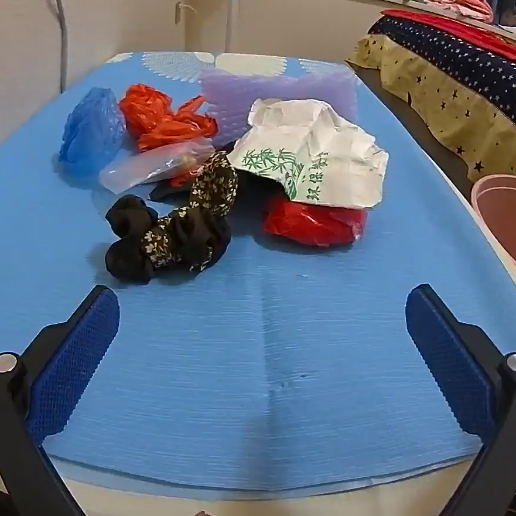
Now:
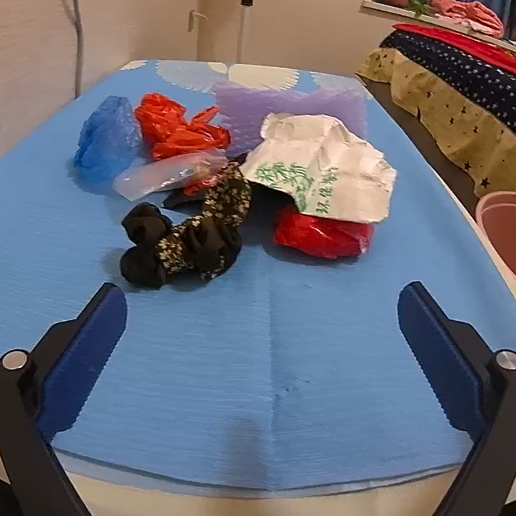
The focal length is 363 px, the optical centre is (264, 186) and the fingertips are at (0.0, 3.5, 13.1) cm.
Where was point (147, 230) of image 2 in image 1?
[131, 223]
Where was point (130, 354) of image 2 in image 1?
[124, 354]
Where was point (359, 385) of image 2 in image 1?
[360, 380]
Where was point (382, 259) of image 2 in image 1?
[378, 247]
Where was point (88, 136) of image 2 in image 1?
[73, 130]
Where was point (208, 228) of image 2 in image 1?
[194, 218]
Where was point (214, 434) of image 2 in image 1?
[213, 435]
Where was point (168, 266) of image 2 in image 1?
[155, 260]
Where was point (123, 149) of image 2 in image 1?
[108, 141]
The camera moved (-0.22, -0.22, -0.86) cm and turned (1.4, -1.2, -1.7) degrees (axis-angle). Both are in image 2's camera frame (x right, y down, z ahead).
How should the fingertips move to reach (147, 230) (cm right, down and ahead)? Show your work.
Match in image 1: (131, 223)
Lens distortion: small
Without the rotation = (131, 223) rotated by (-1.4, 1.2, 1.7) degrees = (138, 228)
Disparity in x = 138 − 147 = -9 px, too small to triangulate
Depth by eye ≈ 20.6 cm
Right of the camera ≈ -7.0 cm
Down from the camera ≈ 2.6 cm
Offset = (right, down, depth) − fingertips = (-7.0, 2.6, 20.6) − (0.0, 3.5, 13.1) = (-7.0, -0.9, 7.5) cm
Between the fingers? no
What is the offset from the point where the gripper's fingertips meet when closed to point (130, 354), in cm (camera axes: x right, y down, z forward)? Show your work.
Match in image 1: (124, 354)
Lens distortion: too large to triangulate
Depth by eye ≈ 17.1 cm
Right of the camera ≈ -7.2 cm
Down from the camera ≈ 9.0 cm
Offset = (right, down, depth) − fingertips = (-7.2, 9.0, 17.1) − (0.0, 3.5, 13.1) = (-7.2, 5.5, 4.0) cm
Between the fingers? no
